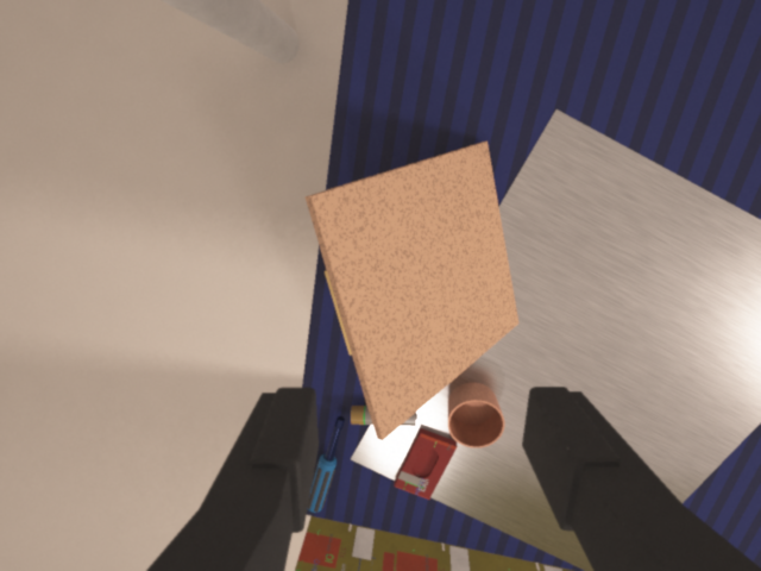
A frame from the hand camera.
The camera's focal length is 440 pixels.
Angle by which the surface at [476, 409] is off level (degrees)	0°
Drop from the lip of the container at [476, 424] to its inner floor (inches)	1.2 inches
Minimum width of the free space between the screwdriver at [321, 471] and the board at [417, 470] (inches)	2.6 inches
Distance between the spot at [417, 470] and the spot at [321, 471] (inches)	4.0 inches
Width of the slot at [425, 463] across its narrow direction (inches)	0.8 inches
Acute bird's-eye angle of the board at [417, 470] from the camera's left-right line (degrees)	70°
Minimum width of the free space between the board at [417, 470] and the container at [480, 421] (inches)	0.9 inches
